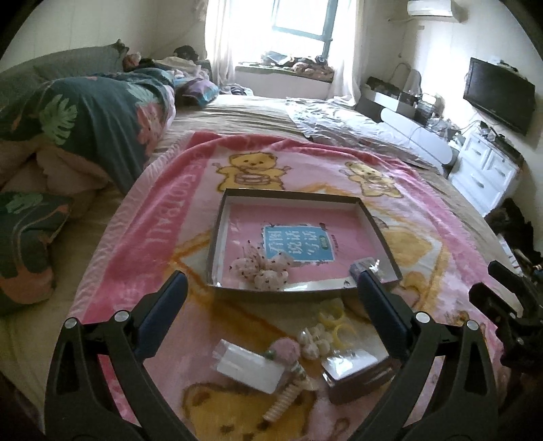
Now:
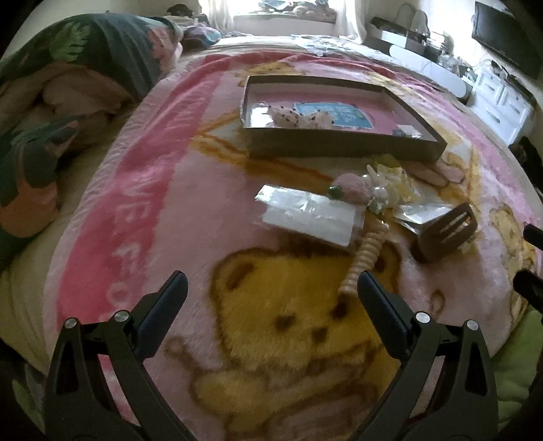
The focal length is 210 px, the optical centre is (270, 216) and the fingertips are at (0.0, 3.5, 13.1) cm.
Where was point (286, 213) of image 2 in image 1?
[233, 366]
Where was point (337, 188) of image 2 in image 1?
[272, 353]
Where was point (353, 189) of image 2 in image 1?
[283, 357]
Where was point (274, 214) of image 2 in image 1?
[225, 365]
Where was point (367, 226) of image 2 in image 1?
[291, 379]
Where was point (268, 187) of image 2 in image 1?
[223, 342]
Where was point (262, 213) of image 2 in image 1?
[217, 363]
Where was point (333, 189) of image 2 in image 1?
[270, 353]
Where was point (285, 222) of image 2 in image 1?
[232, 373]
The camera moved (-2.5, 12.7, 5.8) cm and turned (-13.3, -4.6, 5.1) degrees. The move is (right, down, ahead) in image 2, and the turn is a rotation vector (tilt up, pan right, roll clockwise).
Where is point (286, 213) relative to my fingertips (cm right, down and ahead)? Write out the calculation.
Match in image 1: (233, 366)
Lens distortion: too large to triangulate
Depth by eye ≈ 16.3 cm
Right of the camera = (x − centre x) × depth / focal length = (286 − 270) × 16.3 / 210 = 1.2 cm
Down from the camera = (y − centre y) × depth / focal length = (213 − 216) × 16.3 / 210 = -0.2 cm
From the fingertips = (right, down, depth) − fingertips = (1.2, -0.2, 16.3) − (0.0, 3.5, 13.1) = (1.2, -3.7, 3.2) cm
Would closing now pinch that exact spot? no
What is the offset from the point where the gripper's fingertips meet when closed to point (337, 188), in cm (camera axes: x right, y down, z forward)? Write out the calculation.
Match in image 1: (272, 353)
Lens distortion: too large to triangulate
Depth by eye ≈ 16.7 cm
Right of the camera ≈ 5.5 cm
Down from the camera ≈ -2.3 cm
From the fingertips = (right, down, depth) − fingertips = (5.5, -2.3, 16.7) − (0.0, 3.5, 13.1) = (5.5, -5.8, 3.6) cm
Would closing now pinch that exact spot? no
